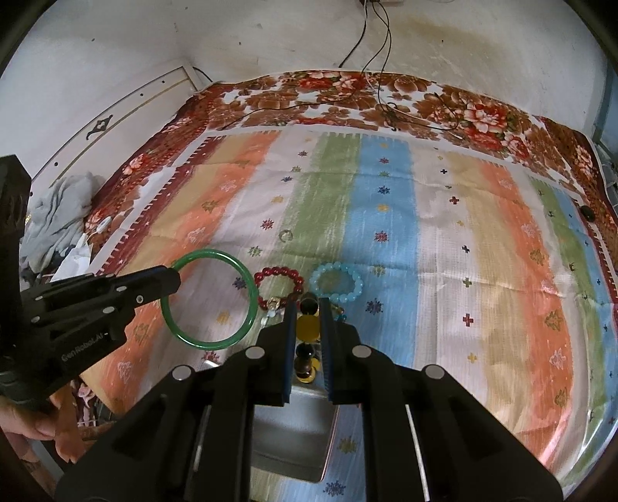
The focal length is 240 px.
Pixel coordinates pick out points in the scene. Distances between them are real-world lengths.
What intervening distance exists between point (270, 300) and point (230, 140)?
1.747ft

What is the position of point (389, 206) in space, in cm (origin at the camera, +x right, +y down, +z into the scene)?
(14.2, -7.8, 40.0)

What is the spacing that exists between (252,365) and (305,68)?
114.2cm

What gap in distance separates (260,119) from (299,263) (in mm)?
583

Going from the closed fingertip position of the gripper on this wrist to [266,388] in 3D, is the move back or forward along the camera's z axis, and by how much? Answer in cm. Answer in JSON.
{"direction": "back", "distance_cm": 6.5}

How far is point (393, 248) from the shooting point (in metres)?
0.348

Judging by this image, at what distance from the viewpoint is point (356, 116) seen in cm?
64.6

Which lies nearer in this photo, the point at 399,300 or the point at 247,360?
the point at 247,360

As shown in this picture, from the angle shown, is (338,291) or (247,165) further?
(247,165)

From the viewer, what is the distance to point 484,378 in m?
0.209

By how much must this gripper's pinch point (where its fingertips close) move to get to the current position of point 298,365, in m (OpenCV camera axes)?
(-0.006, 0.022, -0.019)

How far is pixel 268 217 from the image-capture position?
415 millimetres

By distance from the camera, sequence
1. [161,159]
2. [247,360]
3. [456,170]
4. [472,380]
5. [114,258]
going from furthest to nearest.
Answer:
[161,159]
[456,170]
[114,258]
[472,380]
[247,360]

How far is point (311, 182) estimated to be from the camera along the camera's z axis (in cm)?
46.0

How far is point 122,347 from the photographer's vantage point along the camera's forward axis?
0.269 m

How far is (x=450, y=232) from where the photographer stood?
350 millimetres

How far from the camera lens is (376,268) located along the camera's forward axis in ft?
1.089

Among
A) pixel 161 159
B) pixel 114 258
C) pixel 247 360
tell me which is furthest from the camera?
pixel 161 159

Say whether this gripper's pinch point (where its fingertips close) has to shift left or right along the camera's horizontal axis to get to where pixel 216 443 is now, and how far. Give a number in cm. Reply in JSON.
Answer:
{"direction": "left", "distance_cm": 2.3}

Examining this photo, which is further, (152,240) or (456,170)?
(456,170)

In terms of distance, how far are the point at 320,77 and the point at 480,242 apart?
2.927ft

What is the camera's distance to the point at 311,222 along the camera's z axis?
39.7cm

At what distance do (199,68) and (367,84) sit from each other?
35.19 inches

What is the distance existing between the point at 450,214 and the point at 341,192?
0.211 meters

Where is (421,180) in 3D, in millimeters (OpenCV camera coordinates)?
(237, -147, 443)

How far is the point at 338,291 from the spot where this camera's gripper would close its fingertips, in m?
0.194

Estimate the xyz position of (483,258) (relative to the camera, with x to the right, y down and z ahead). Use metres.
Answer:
(0.288, 0.014, 0.315)
